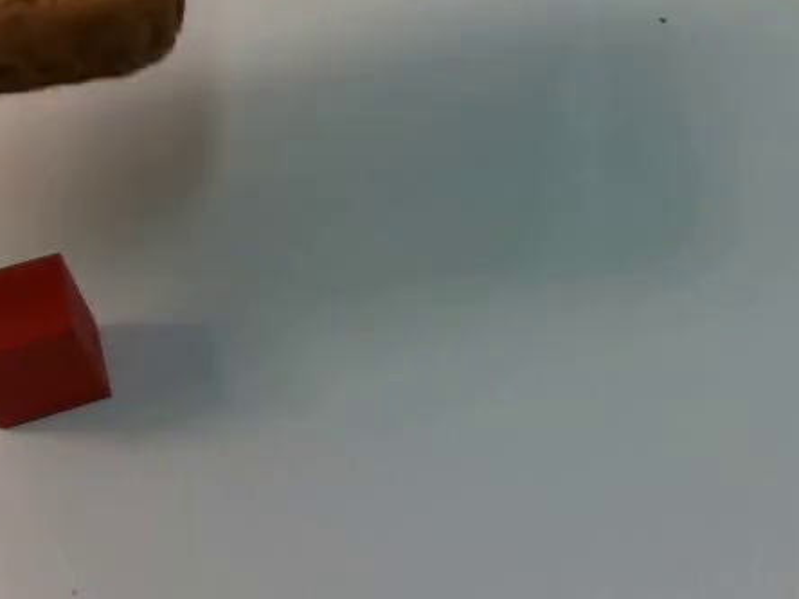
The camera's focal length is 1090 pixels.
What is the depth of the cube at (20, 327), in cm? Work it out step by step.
Physical size ≈ 6.7 cm
Endpoints: (4, 269), (46, 416)
Size in pixels = √((46 - 4)² + (416 - 269)²) = 153 px
Distance = focal length × physical size / size in pixels = 1090 × 6.7 / 153 = 47.7 cm
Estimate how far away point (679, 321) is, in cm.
51.2
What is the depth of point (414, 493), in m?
0.457
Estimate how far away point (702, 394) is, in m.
0.484
